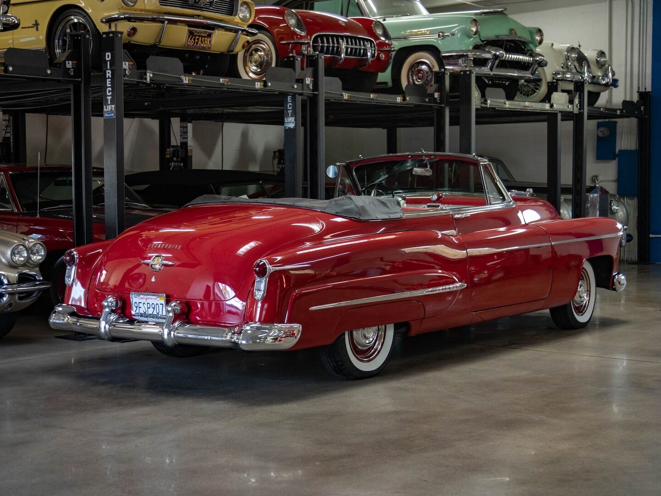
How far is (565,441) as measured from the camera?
419 centimetres

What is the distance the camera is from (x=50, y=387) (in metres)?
5.42

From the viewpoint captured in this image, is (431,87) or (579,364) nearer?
(579,364)

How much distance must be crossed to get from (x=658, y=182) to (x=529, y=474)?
1182cm

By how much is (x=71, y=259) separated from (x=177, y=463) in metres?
2.26

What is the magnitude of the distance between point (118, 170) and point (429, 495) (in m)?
4.43

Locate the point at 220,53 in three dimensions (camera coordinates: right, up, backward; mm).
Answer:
(-1026, 1817, -8313)

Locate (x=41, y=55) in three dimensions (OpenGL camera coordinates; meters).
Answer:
(-2.25, 1.49, -6.93)

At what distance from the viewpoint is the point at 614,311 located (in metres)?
8.61

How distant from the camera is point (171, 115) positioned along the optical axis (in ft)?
41.7

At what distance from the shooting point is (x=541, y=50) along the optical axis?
11812 millimetres

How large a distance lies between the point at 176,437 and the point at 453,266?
7.51ft

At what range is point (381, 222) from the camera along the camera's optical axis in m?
5.64

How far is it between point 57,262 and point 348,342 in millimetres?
3151

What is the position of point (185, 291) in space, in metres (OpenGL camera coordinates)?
(-0.82, -0.25, -5.05)

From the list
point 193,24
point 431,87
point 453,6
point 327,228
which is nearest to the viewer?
point 327,228

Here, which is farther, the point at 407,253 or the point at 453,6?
the point at 453,6

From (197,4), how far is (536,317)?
4141 millimetres

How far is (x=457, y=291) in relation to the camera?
19.0 feet

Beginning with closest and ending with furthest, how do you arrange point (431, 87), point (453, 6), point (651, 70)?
point (431, 87) → point (651, 70) → point (453, 6)

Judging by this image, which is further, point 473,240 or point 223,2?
point 223,2

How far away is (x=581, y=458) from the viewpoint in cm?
393

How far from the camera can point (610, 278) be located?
298 inches
